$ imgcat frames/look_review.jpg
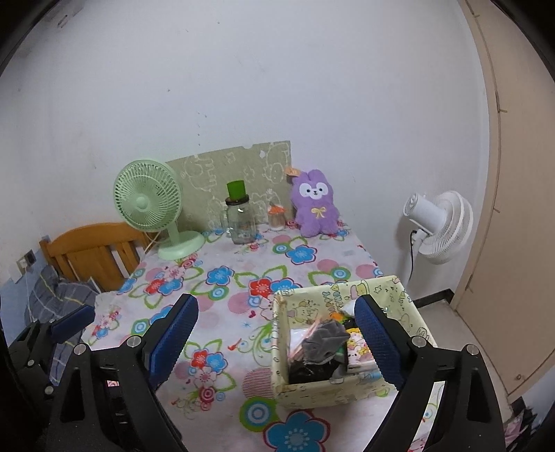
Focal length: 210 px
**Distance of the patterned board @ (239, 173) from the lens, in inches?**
~27.3 inches

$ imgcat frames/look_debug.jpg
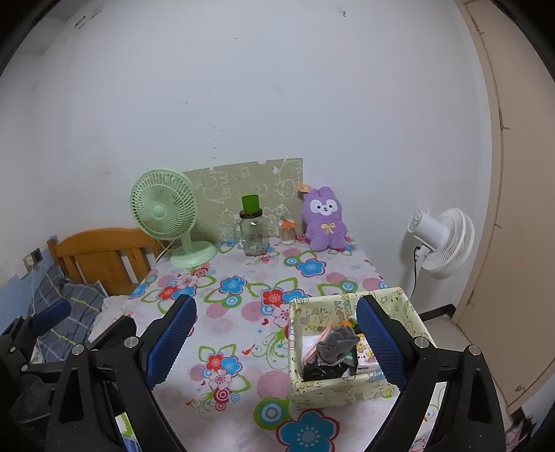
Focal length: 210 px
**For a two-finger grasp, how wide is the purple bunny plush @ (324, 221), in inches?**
~5.0 inches

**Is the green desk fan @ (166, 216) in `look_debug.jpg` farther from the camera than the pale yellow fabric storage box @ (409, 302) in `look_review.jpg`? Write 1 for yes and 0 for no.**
1

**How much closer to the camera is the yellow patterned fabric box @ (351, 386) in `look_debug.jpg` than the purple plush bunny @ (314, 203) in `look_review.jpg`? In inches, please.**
17.2 inches

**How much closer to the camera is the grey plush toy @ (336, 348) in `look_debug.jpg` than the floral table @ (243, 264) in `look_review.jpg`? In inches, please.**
13.0 inches

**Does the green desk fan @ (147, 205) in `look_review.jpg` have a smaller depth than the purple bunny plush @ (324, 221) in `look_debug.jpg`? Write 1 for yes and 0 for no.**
1

